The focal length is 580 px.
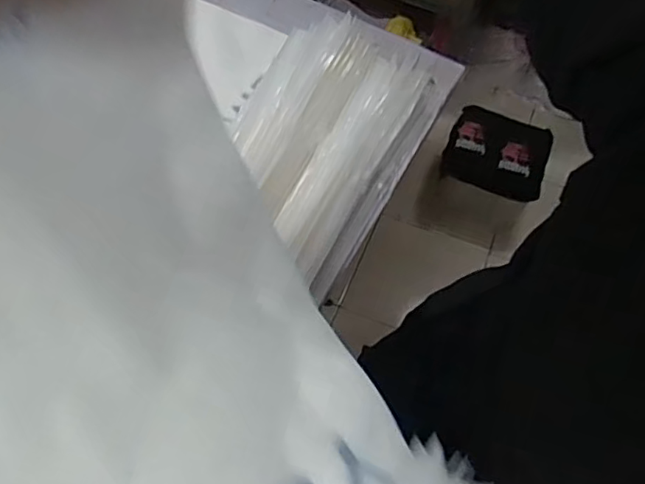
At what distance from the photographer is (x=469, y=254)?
5.127 feet

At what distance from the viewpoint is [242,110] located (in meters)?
0.62

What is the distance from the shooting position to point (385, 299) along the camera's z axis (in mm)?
1601

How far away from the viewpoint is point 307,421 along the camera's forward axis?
0.32 m

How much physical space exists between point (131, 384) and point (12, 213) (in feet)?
0.31

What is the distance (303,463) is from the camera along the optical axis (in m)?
0.31

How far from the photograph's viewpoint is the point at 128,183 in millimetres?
286

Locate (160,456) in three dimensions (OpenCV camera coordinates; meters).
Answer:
(-0.076, 0.100, 0.273)

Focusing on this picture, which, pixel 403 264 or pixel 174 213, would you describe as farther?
pixel 403 264

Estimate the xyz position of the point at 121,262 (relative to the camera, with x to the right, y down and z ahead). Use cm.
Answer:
(-9.6, 1.0, 27.9)

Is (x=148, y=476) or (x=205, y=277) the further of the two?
(x=205, y=277)

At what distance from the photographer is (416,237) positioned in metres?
1.57

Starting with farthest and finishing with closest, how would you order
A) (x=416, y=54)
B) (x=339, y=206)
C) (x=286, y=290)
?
(x=416, y=54) > (x=339, y=206) > (x=286, y=290)

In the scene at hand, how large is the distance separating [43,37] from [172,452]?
198mm

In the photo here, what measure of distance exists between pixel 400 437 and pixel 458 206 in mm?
1233

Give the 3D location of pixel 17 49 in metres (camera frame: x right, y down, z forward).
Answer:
(-0.131, -0.082, 0.250)

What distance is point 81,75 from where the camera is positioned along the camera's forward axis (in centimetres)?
27.1

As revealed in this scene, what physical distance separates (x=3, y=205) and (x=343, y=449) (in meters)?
0.21

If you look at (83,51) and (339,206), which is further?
(339,206)

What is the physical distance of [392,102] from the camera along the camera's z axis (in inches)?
24.97

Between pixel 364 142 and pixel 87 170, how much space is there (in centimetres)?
36.4

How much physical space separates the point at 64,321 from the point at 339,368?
15.3 cm

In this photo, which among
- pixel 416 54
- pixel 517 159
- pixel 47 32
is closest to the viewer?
pixel 47 32
